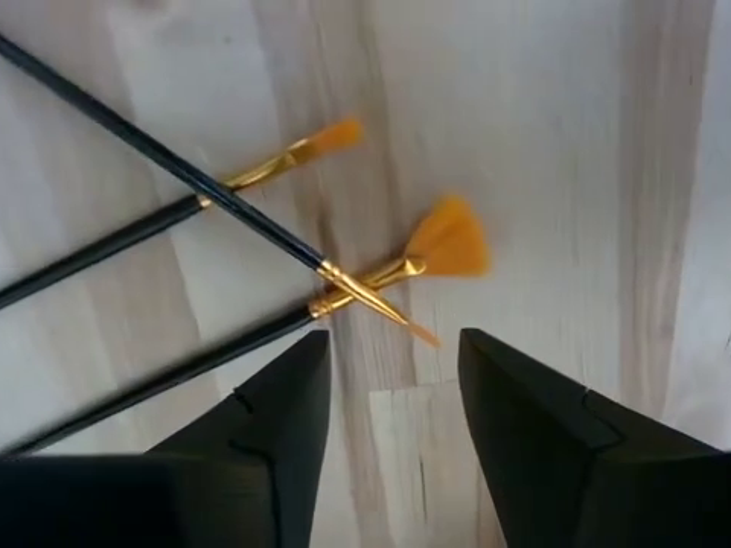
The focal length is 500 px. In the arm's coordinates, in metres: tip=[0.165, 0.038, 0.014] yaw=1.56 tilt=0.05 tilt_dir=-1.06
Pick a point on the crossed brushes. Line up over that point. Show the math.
Crossed brushes: pixel (358, 291)
Spot straight below the gripper: (401, 302)
Error right in the picture ≈ -0.011 m
Error up in the picture ≈ 0.003 m
Picture right, in the arm's axes = (cos(yaw), sin(yaw)) = (cos(1.56), sin(1.56)) = (0.011, 1.000)
Picture up, in the arm's axes = (-sin(yaw), cos(yaw)) = (-1.000, 0.011)
Move = error right × picture right + error up × picture up = -0.011 × (0.011, 1.000) + 0.003 × (-1.000, 0.011) = (-0.003, -0.011) m
Target = tip + move = (0.165, 0.038) + (-0.003, -0.011) = (0.162, 0.027) m
Distance to move = √((-0.003)² + (-0.011)²) = 0.011 m
Lined up before the move (within 0.02 m)? 0.011 < 0.02, so yes
